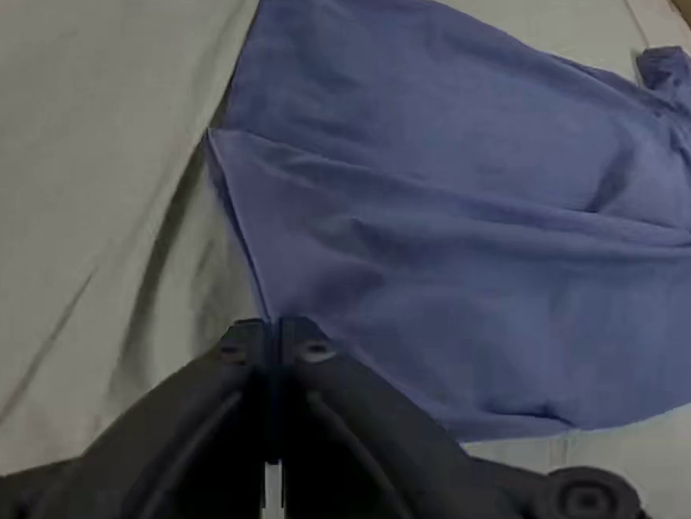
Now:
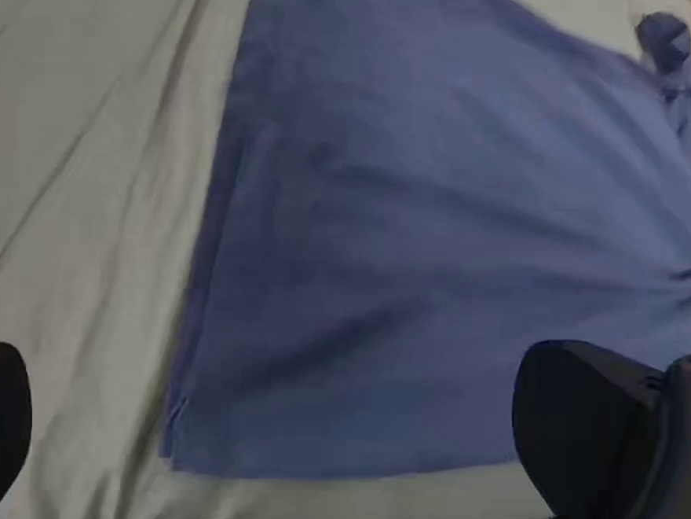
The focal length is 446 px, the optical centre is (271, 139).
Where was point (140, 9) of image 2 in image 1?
[118, 181]
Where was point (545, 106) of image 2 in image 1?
[585, 278]
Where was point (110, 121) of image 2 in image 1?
[74, 336]
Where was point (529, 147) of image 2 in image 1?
[563, 337]
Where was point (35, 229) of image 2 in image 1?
out of view
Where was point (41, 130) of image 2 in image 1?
out of view
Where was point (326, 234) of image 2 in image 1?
hidden
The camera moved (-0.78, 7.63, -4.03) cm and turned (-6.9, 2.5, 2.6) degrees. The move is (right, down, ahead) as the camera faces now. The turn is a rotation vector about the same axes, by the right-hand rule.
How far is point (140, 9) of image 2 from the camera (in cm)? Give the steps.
In image 1: (118, 181)
Lens distortion: too large to triangulate
Depth ≈ 25.2 cm
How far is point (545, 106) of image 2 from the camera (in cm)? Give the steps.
In image 1: (585, 278)
Lens distortion: too large to triangulate
Depth ≈ 29.4 cm
